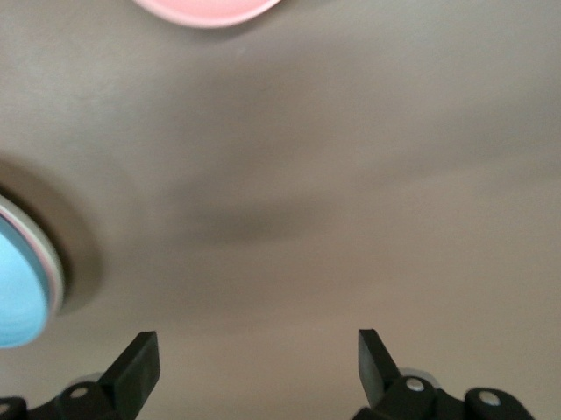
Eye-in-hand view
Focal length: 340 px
| end effector tip to the pink plate near (203, 13) distance | 20.2 cm |
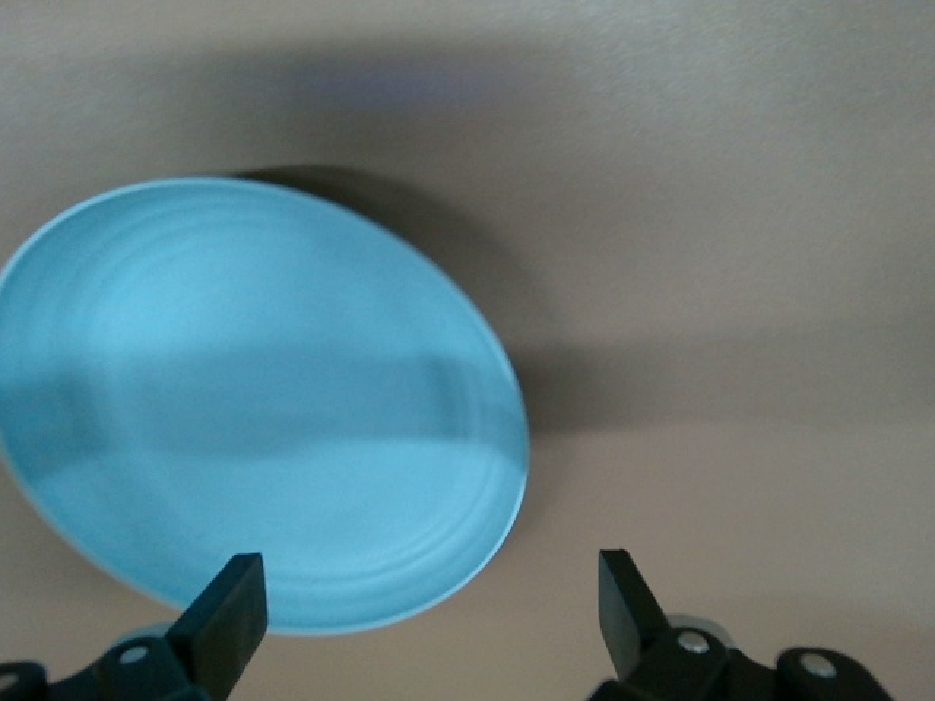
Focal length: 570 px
| end effector tip to the blue plate near (241, 371) distance | 11.2 cm |
